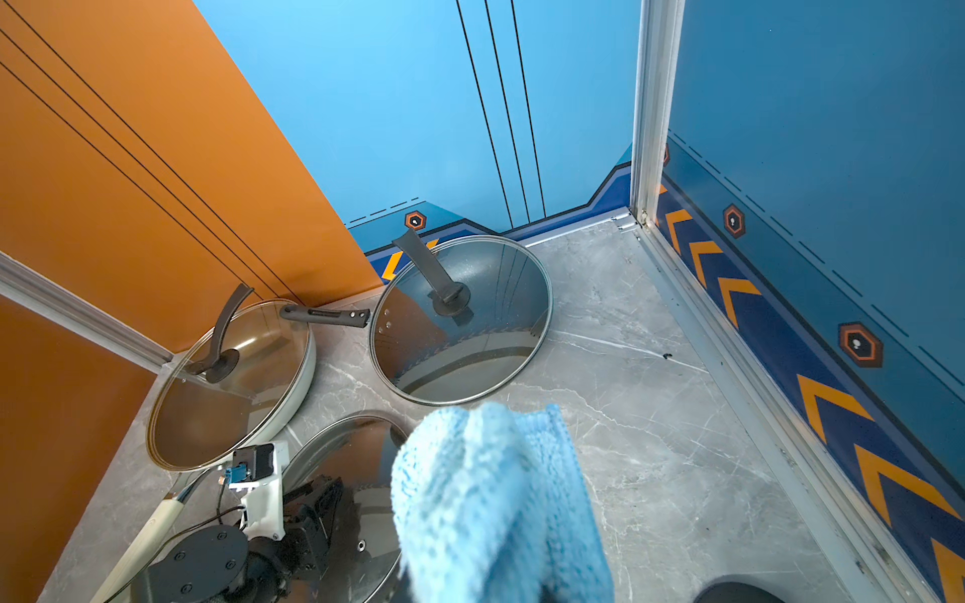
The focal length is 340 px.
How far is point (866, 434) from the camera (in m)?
0.360
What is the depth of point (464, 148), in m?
0.606
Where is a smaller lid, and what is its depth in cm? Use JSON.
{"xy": [206, 417], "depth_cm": 63.3}
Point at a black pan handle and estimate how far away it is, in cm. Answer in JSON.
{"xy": [296, 312], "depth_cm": 61.5}
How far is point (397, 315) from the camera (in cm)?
62.0
